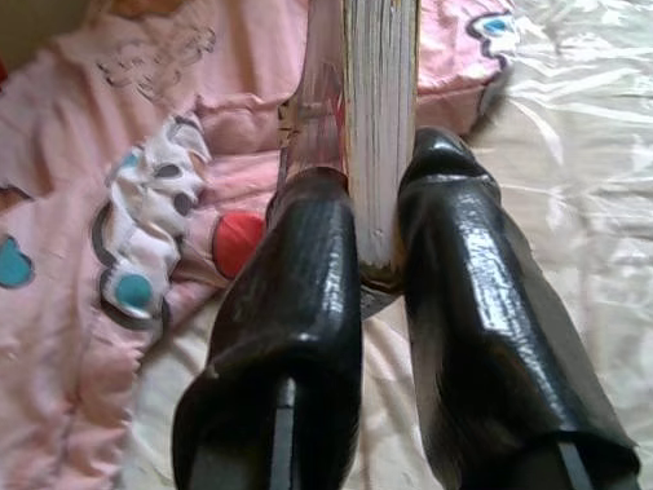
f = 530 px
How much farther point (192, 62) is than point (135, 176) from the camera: 19.7cm.
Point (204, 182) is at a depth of 47.3cm.
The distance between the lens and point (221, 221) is 45.3cm.
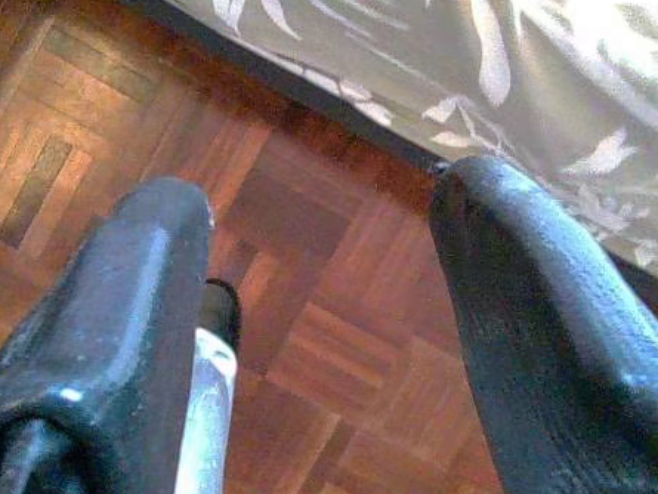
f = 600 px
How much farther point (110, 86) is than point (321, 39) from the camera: 19.7cm.
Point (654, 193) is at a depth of 44.9cm.
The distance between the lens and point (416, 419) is 71.7cm.
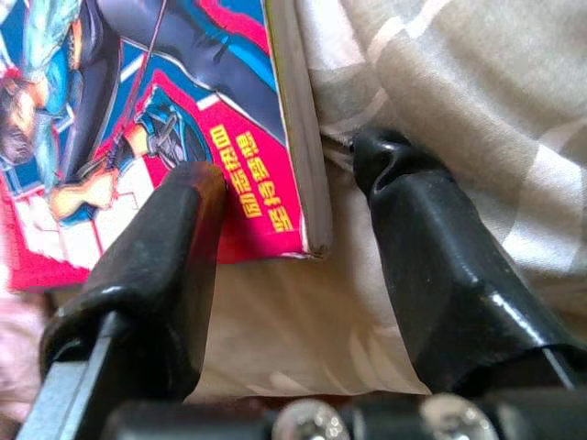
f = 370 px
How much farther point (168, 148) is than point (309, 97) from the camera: 2.5cm.
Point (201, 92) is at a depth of 10.6cm.
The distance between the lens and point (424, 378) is 7.3cm.
